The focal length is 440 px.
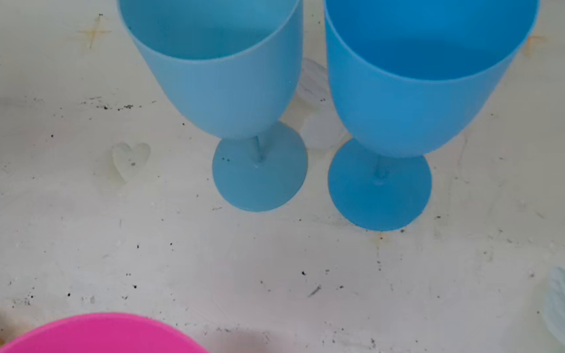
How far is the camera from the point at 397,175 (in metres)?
0.330

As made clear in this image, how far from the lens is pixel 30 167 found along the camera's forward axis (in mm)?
366

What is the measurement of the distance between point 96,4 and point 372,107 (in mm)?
349

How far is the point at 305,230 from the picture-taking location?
1.056 ft

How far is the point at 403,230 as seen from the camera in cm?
31.6

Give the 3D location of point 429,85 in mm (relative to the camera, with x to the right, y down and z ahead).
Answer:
(53, -30, 167)

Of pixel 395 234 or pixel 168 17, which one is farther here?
pixel 395 234

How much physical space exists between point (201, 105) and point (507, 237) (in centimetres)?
22.7

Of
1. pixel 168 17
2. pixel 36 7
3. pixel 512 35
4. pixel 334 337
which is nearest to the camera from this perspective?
pixel 512 35

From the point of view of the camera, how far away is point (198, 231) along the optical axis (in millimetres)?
329

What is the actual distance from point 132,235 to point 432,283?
0.728 ft

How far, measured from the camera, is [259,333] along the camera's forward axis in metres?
0.296

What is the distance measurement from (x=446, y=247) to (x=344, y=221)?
0.236 ft

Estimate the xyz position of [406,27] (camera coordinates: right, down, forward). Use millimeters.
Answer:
(66, -73, 246)

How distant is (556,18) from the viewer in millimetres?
375

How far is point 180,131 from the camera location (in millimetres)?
366

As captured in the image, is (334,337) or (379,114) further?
(334,337)

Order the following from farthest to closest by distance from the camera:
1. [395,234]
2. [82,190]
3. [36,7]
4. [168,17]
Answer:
[36,7], [82,190], [395,234], [168,17]

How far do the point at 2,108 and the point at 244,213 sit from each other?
0.248 m

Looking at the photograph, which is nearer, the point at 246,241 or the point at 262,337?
the point at 262,337

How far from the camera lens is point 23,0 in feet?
1.456

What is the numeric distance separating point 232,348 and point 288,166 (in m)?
0.133

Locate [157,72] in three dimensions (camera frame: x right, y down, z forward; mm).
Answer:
(-57, -43, 199)
